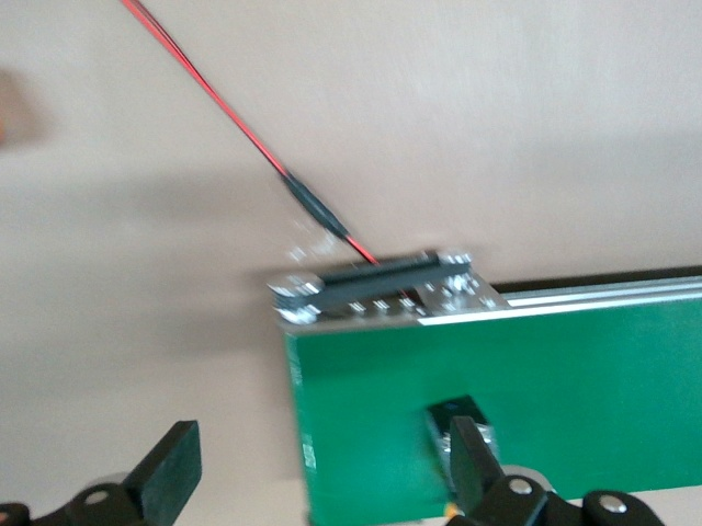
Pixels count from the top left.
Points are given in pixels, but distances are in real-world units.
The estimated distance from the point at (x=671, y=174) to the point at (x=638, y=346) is five inches.
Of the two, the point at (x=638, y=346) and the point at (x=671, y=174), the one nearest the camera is the point at (x=638, y=346).
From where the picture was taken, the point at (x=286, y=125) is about eleven inches away.
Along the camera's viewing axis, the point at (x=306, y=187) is eleven inches out.
